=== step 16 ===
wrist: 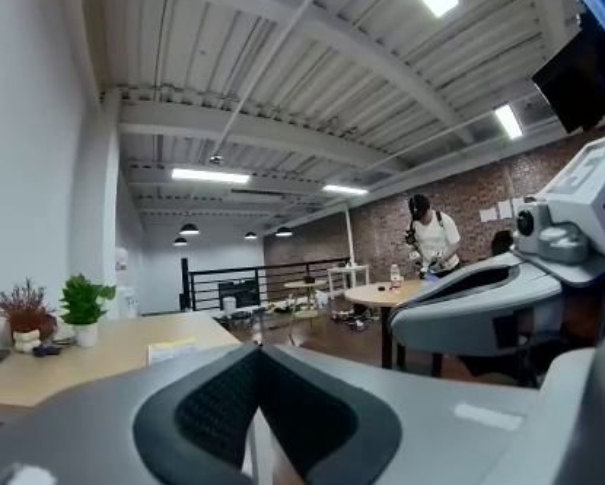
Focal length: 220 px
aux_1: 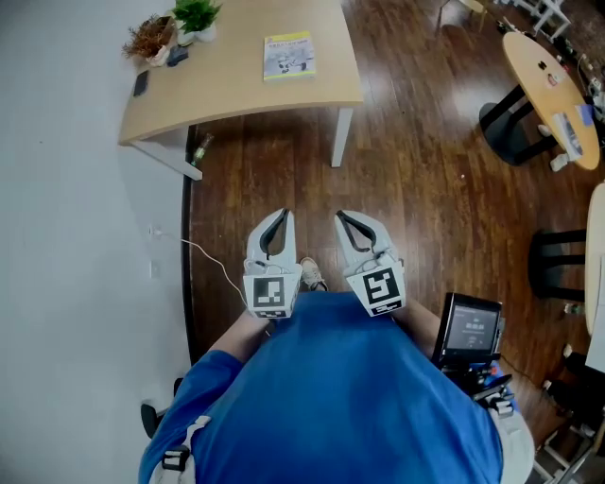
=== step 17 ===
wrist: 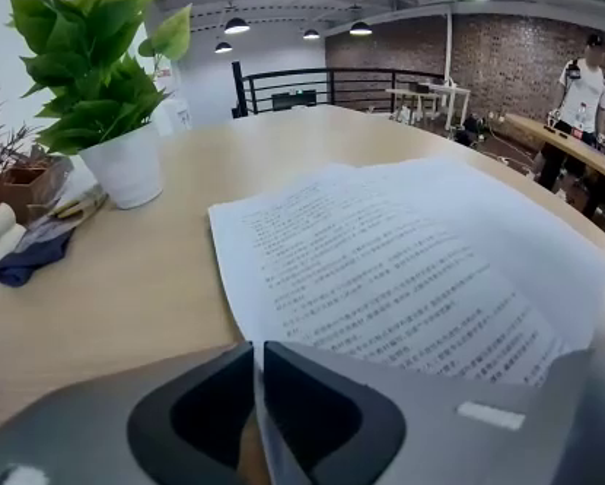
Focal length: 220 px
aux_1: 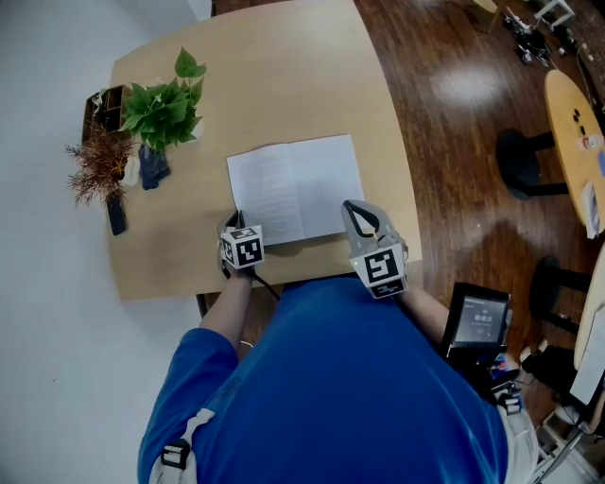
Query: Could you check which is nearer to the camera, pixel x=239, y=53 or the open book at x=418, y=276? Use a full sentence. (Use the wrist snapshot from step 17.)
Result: Between pixel x=239, y=53 and the open book at x=418, y=276, the one closer to the camera is the open book at x=418, y=276.
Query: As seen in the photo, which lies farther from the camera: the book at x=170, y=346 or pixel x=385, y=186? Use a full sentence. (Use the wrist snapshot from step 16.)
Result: Ranking the book at x=170, y=346 and pixel x=385, y=186 by depth, the farther comes out as pixel x=385, y=186.
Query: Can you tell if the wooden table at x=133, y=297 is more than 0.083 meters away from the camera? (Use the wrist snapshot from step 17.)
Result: yes
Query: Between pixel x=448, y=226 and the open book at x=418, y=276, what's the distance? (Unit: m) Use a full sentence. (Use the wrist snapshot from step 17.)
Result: Pixel x=448, y=226 and the open book at x=418, y=276 sit about 0.07 meters from each other.
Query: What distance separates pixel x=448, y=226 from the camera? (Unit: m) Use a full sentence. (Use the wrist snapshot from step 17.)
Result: From where the picture was taken, pixel x=448, y=226 is about 0.18 meters away.
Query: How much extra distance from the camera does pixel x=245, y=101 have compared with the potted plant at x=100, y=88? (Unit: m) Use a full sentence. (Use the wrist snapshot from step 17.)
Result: Taking the potted plant at x=100, y=88 as the reference, pixel x=245, y=101 is farther away by 3.31 meters.
